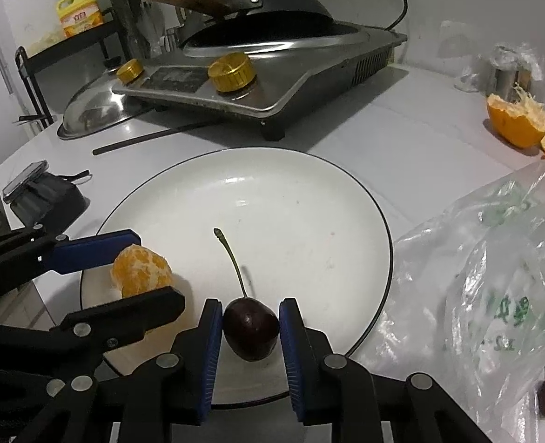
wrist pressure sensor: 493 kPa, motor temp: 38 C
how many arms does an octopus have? eight
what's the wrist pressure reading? 493 kPa
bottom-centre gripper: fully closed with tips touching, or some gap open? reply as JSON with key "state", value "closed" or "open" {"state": "open"}
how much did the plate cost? can't tell from a photo
How far does the dark cherry located at (251, 328) lie from the point of view of this shot? Roughly 0.113 metres.
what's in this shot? Black gripper fingers on either side of a dark cherry over a white dark-rimmed plate, with a second gripper at a piece of peeled citrus on the left, and a stove and a clear plastic bag nearby.
